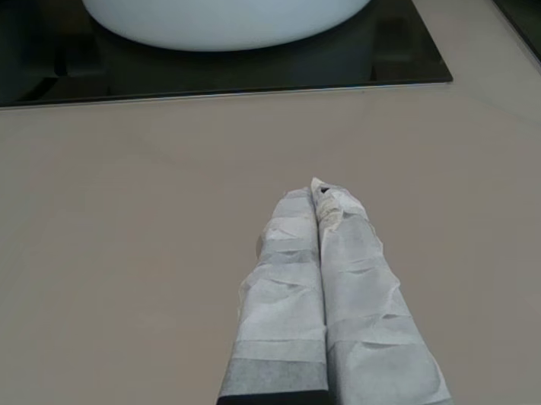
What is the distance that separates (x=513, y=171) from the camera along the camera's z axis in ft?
1.071

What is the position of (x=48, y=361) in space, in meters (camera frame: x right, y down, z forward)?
(-0.113, 0.081, 0.247)

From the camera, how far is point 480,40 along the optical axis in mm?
438

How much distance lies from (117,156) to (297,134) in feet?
0.426

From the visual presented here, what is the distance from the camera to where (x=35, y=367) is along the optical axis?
0.803 feet

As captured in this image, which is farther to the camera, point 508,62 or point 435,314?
point 508,62

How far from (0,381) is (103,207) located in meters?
0.120

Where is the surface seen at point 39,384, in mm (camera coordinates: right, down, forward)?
(-115, 90, 239)

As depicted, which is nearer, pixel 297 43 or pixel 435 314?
pixel 435 314

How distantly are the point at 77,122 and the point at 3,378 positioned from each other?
20.6 cm

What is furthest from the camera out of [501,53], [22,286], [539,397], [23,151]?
[501,53]

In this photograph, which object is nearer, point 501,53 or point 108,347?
point 108,347

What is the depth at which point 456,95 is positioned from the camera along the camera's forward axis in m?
0.386

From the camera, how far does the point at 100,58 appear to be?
44.6cm

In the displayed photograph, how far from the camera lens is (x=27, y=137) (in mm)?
374

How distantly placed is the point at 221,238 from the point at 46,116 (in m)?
0.197

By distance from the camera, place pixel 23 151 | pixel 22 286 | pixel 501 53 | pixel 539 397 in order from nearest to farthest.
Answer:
pixel 539 397 → pixel 22 286 → pixel 23 151 → pixel 501 53

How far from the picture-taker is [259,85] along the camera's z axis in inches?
15.86

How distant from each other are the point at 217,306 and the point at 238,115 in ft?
0.551

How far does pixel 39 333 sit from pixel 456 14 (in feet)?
1.458

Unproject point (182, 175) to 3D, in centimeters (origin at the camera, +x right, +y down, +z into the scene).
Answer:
(-5.9, -1.8, 33.7)

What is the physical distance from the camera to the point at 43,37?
0.480 m

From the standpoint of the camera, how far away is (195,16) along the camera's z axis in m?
0.409
